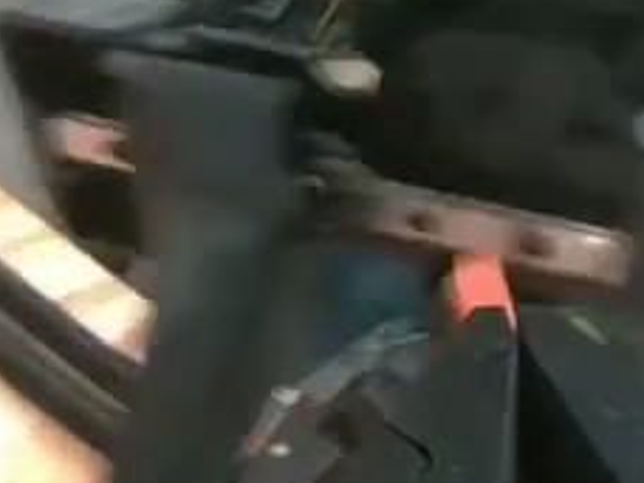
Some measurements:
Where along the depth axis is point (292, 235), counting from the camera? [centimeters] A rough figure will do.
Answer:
approx. 15 cm
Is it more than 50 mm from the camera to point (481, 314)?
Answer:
yes
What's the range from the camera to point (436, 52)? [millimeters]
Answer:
approx. 152 mm
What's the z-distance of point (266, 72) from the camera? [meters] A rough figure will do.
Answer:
approx. 0.16 m
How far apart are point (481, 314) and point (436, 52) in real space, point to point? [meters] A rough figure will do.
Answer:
approx. 0.06 m
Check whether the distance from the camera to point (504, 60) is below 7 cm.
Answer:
no
